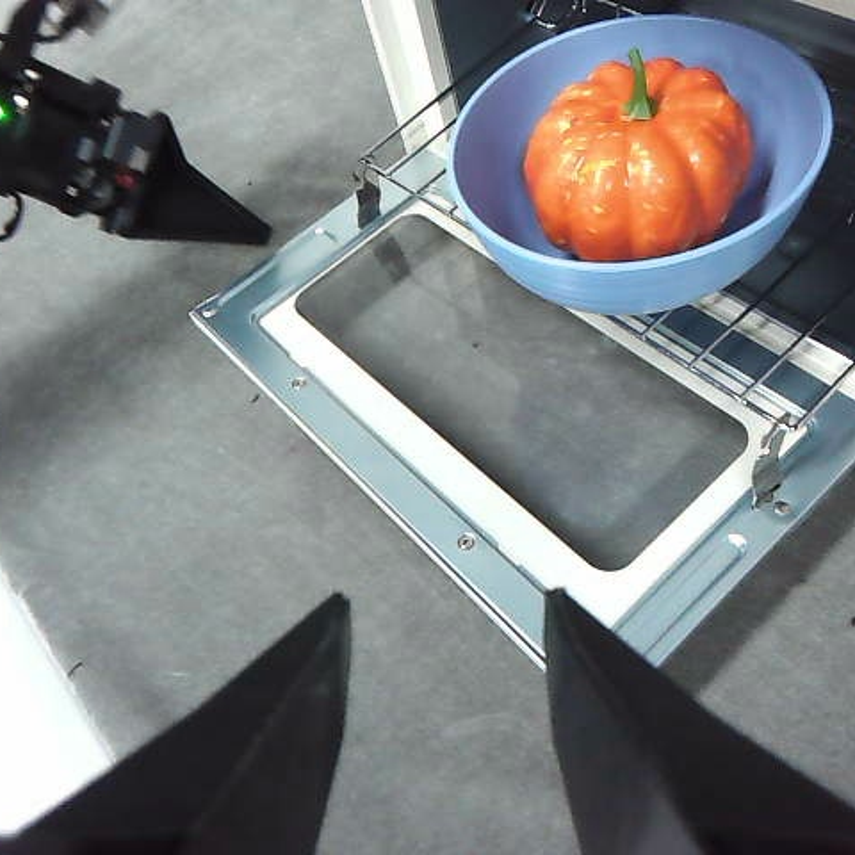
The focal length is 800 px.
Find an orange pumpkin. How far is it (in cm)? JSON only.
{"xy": [636, 159], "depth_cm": 28.1}
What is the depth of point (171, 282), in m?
0.501
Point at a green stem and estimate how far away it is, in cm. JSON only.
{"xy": [640, 107], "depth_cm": 28.7}
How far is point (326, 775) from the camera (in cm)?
10.7
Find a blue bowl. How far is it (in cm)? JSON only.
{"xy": [782, 98], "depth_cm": 28.7}
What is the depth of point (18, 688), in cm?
36.7
